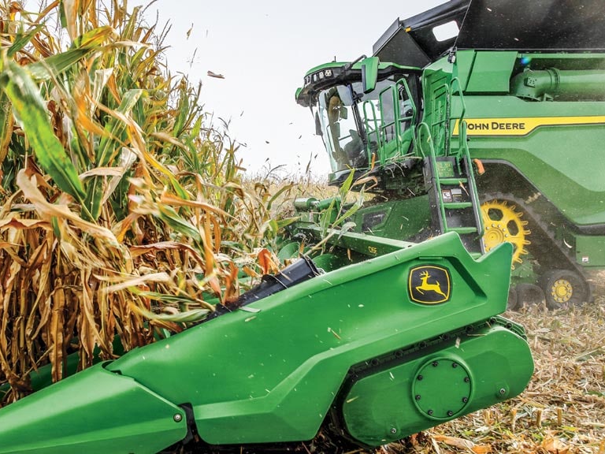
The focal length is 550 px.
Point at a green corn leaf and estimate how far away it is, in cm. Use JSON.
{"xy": [41, 131], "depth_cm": 177.4}
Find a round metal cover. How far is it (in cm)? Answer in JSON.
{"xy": [442, 388], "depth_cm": 231.6}
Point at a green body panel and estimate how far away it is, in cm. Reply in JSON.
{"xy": [312, 341], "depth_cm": 223.2}
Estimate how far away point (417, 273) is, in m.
2.35
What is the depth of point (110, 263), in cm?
219.5
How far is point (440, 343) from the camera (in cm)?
236.1
